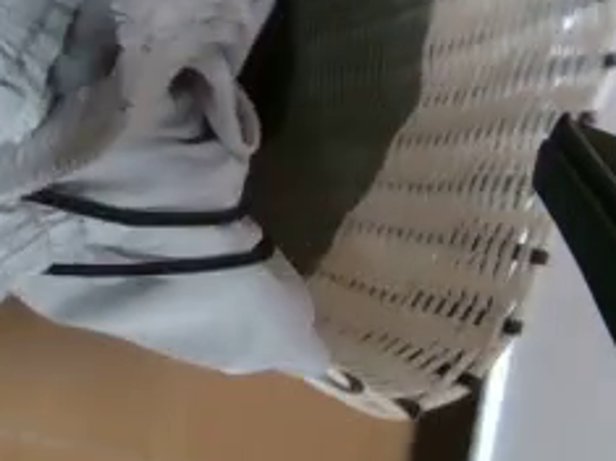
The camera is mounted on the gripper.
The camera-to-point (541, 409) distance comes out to 78 cm.
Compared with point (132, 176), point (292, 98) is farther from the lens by 38 cm.
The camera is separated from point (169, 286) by 30 cm.
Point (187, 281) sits 30 cm from the camera.
